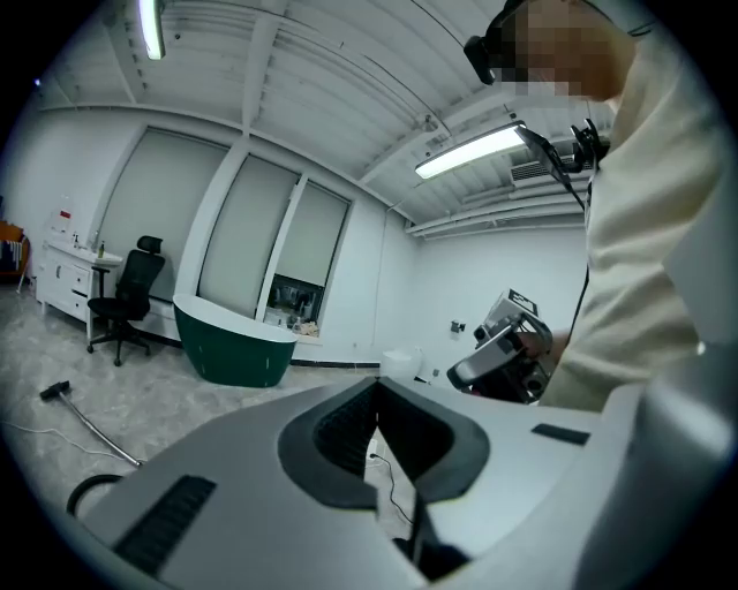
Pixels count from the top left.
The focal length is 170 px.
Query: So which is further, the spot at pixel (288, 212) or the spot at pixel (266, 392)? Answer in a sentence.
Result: In terms of distance to the camera, between the spot at pixel (288, 212) and the spot at pixel (266, 392) the larger belongs to the spot at pixel (288, 212).
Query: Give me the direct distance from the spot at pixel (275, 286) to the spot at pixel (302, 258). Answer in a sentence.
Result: The actual distance between the spot at pixel (275, 286) and the spot at pixel (302, 258) is close to 0.54 metres.
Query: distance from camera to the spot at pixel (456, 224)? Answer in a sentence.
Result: In camera coordinates, the spot at pixel (456, 224) has a depth of 2.37 metres.
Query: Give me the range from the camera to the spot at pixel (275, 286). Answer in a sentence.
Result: The distance from the camera to the spot at pixel (275, 286) comes out to 2.16 metres.
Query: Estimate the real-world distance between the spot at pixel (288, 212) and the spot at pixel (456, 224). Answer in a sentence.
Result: A straight line from the spot at pixel (288, 212) to the spot at pixel (456, 224) would be 2.37 metres long.
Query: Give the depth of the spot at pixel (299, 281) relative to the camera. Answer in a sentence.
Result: Relative to the camera, the spot at pixel (299, 281) sits at a depth of 2.34 metres.
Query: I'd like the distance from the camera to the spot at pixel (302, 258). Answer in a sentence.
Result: The spot at pixel (302, 258) lies at roughly 2.33 metres from the camera.
